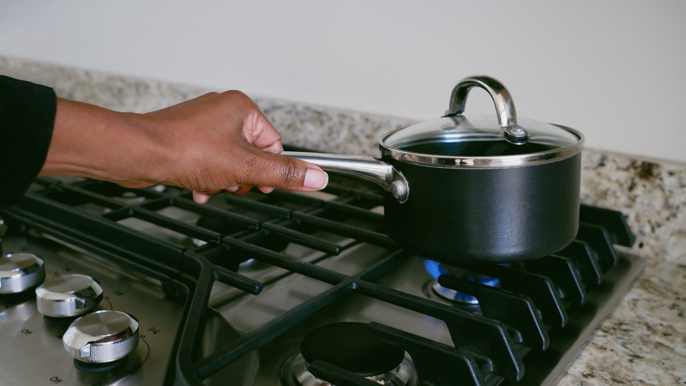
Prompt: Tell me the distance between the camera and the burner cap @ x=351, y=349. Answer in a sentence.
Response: The burner cap @ x=351, y=349 has a depth from the camera of 59.4 centimeters.

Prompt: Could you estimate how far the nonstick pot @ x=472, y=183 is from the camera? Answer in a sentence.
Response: The photo places the nonstick pot @ x=472, y=183 at a depth of 60.3 centimeters.

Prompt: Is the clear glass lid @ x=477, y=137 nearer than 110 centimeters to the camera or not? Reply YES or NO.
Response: YES.

